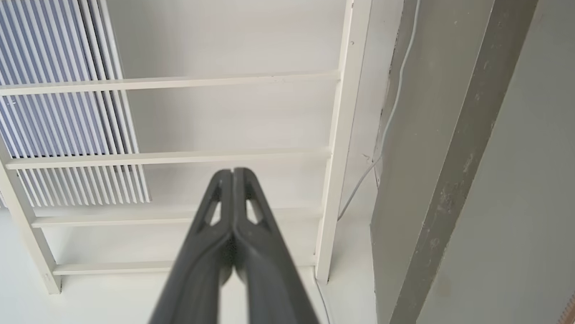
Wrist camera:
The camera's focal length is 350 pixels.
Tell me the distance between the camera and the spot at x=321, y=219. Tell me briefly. It's roughly 1022 mm from the lens.
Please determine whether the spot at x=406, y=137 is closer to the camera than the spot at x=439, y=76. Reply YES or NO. NO.
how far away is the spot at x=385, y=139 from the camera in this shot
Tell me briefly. About 1035 mm from the camera.
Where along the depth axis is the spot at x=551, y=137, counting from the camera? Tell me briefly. Approximately 610 mm.
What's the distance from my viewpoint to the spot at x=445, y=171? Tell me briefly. Roughly 777 mm from the viewpoint.
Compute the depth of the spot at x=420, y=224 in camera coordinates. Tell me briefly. Its depth is about 869 mm.
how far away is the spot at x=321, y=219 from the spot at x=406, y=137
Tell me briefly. It's about 312 mm.
